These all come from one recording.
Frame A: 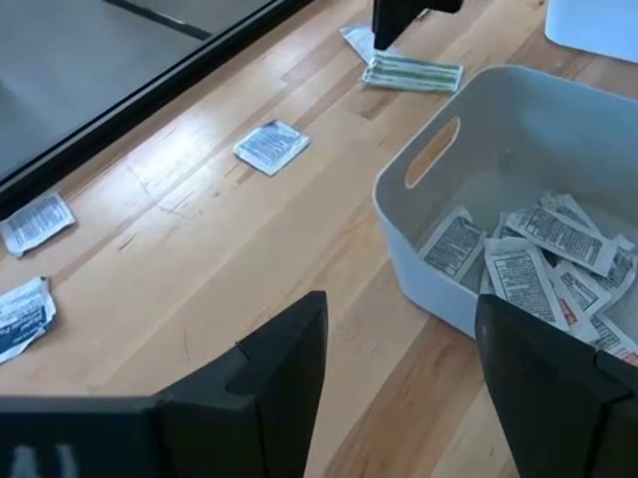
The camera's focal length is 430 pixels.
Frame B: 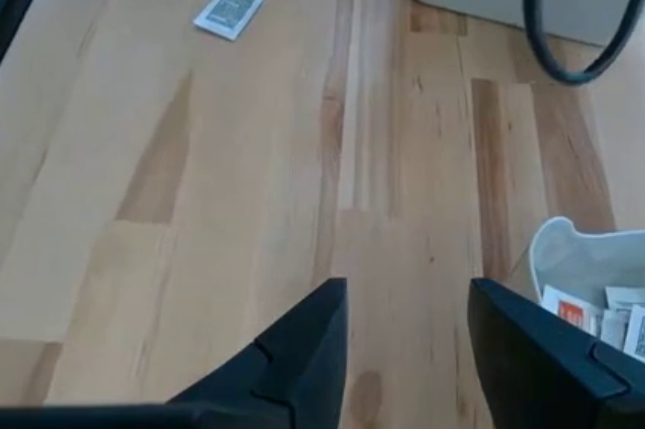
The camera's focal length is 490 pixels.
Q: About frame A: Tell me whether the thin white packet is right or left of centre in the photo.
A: right
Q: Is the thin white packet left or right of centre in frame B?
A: left
